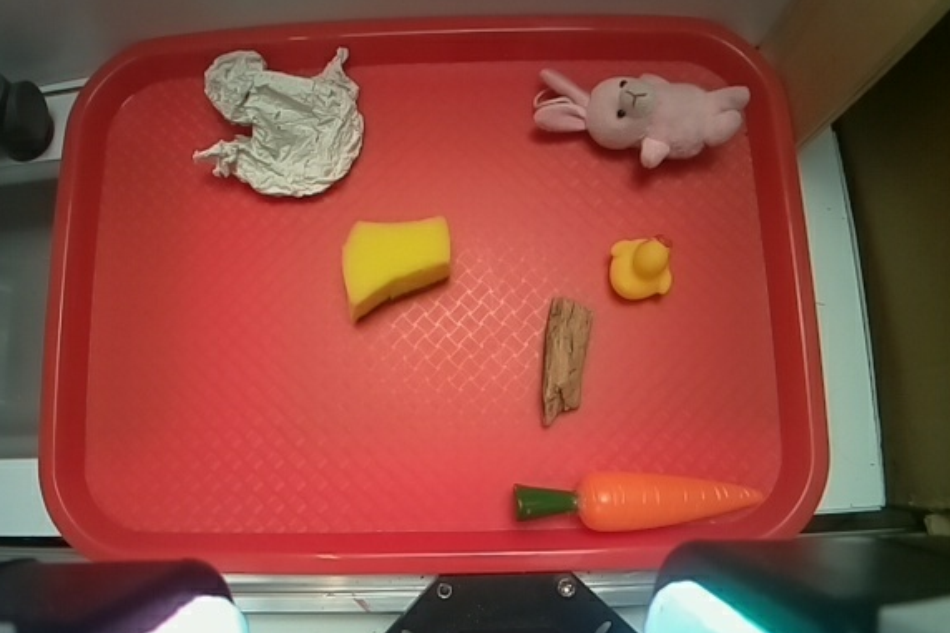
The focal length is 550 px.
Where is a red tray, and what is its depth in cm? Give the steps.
Position in the image: (424, 504)
Edge pixels: (51, 299), (809, 290)
Span in pixels = √((809 − 51)² + (299 − 290)²) = 758 px
Actual span ≈ 41.1 cm
Distance = focal length × actual span / span in pixels = 550 × 41.1 / 758 = 29.8 cm
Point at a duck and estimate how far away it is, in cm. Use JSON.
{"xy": [638, 269], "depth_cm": 28.2}
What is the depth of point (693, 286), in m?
0.297
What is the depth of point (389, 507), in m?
0.287
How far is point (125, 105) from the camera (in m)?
0.321
